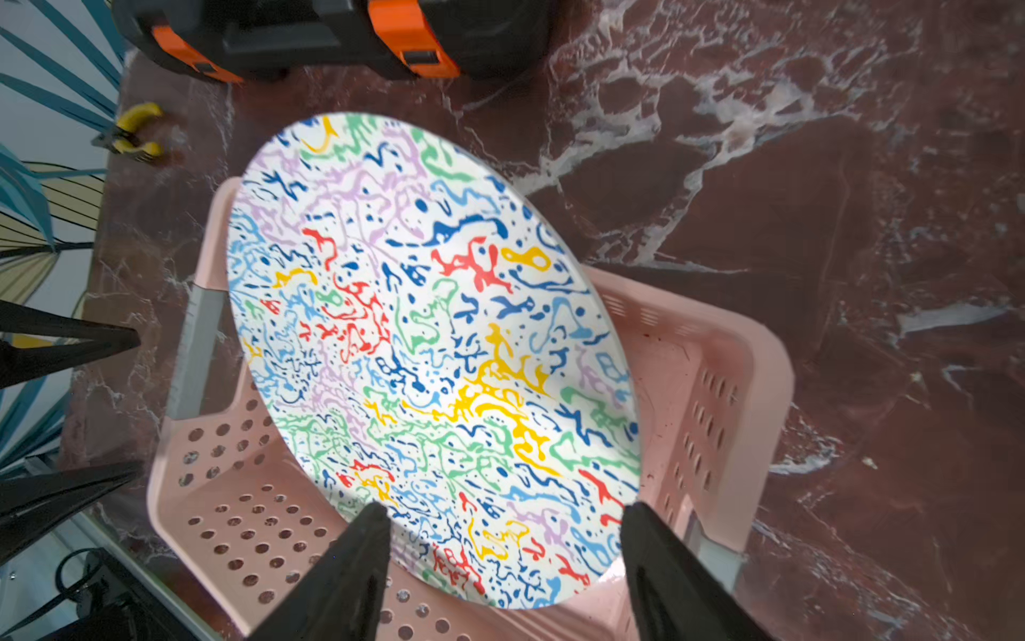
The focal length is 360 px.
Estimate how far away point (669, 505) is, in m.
0.180
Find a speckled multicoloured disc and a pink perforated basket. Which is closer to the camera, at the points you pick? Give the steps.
Speckled multicoloured disc: at (435, 359), depth ~ 16.5 cm
Pink perforated basket: at (240, 513), depth ~ 24.3 cm
Comparison: 16.5 < 24.3
Closer to the camera: speckled multicoloured disc
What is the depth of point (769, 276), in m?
0.181
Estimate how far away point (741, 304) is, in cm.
18.4
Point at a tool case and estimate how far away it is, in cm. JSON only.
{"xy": [219, 41], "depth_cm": 26.9}
